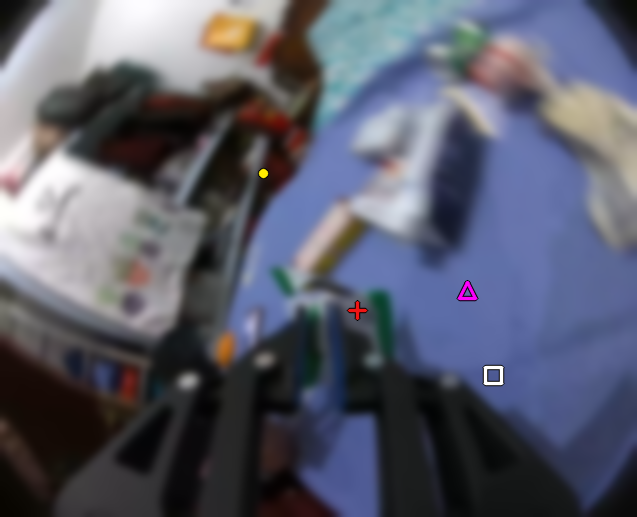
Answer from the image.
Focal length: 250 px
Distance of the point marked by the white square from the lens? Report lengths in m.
0.094

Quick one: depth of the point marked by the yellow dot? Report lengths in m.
1.841

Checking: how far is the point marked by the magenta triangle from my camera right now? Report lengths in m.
0.130

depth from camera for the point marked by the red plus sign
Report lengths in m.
0.127

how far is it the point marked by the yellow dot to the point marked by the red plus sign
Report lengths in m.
1.898

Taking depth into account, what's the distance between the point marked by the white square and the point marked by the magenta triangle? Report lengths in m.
0.055

